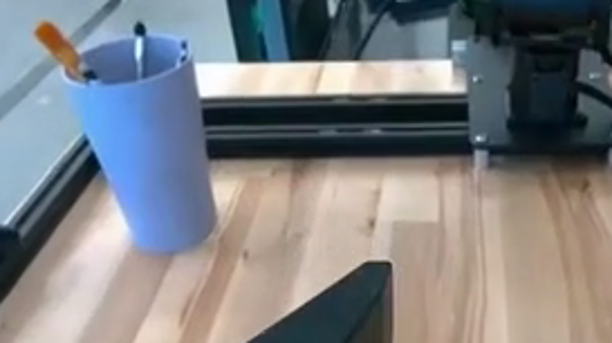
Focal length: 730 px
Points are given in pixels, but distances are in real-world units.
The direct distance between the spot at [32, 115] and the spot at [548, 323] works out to 261 cm.
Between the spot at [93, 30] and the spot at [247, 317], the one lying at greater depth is the spot at [93, 30].
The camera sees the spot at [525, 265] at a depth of 46 cm.
